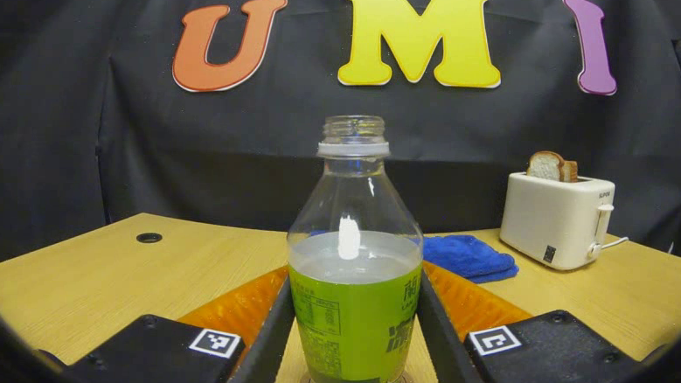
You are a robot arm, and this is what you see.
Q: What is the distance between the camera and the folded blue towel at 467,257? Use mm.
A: 353 mm.
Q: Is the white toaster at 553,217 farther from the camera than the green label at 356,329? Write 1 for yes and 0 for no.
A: 1
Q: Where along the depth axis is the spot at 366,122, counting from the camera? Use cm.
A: 10.7 cm.
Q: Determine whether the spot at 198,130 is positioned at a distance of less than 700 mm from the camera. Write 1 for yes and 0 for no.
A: 1
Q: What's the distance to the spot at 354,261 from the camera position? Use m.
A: 0.103 m.
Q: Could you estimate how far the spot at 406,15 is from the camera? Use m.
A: 0.437 m.
